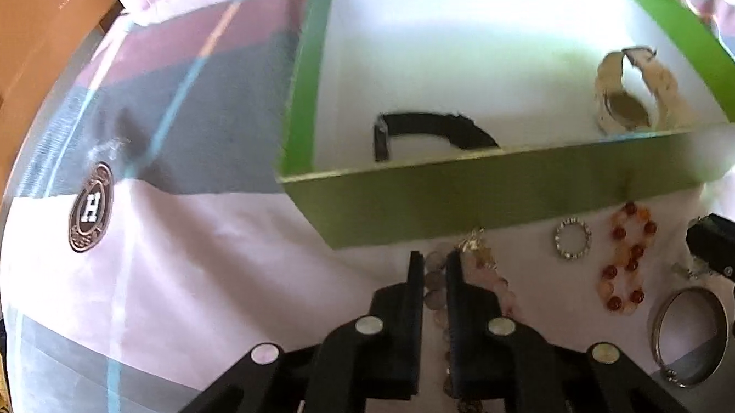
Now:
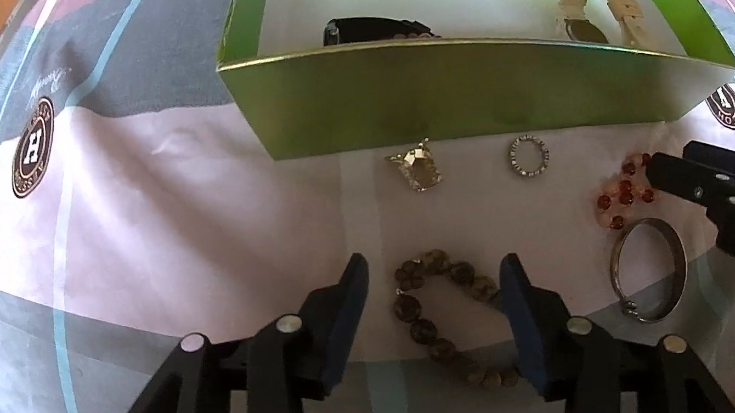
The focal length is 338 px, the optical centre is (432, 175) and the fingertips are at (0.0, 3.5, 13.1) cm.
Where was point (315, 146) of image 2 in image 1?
[370, 238]
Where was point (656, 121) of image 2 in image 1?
[698, 184]
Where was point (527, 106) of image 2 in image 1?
[569, 194]
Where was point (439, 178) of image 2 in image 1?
[489, 267]
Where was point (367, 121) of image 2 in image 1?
[419, 217]
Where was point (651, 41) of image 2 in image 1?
[685, 110]
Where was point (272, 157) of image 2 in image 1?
[330, 246]
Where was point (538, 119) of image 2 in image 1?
[581, 202]
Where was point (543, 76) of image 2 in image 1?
[581, 167]
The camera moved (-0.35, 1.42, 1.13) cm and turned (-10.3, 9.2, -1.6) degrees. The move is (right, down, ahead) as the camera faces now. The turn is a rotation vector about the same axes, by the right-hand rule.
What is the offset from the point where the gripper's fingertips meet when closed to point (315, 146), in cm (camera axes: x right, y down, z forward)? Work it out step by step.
In image 1: (370, 238)
Lens distortion: too large to triangulate
Depth ≈ 14.6 cm
Right of the camera ≈ -5.3 cm
Down from the camera ≈ -1.3 cm
From the fingertips = (right, down, depth) − fingertips = (-5.3, -1.3, 14.6) − (0.0, 3.5, 13.1) = (-5.3, -4.8, 1.5) cm
If I closed now, would that point be between the fingertips? no
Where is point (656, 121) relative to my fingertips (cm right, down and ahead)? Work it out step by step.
In image 1: (698, 184)
Lens distortion: too large to triangulate
Depth ≈ 19.8 cm
Right of the camera ≈ 15.9 cm
Down from the camera ≈ -3.8 cm
From the fingertips = (right, down, depth) − fingertips = (15.9, -3.8, 19.8) − (0.0, 3.5, 13.1) = (15.9, -7.3, 6.7) cm
If I closed now, would that point be between the fingertips? no
